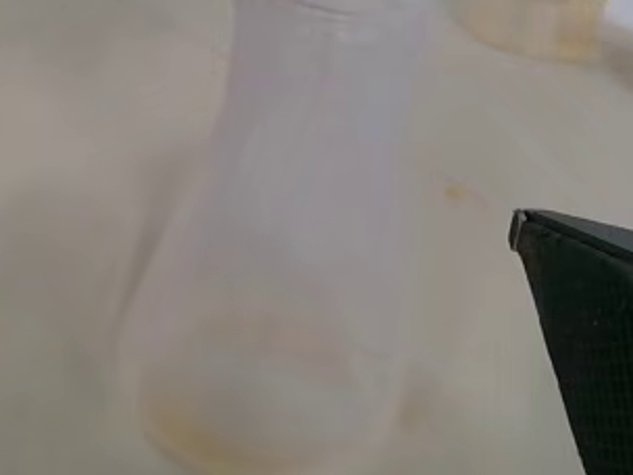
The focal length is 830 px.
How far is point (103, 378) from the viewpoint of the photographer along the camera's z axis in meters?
0.258

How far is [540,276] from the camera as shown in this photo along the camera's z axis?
0.105 m

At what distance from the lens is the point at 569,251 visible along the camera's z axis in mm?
97

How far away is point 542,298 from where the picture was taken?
0.105 m
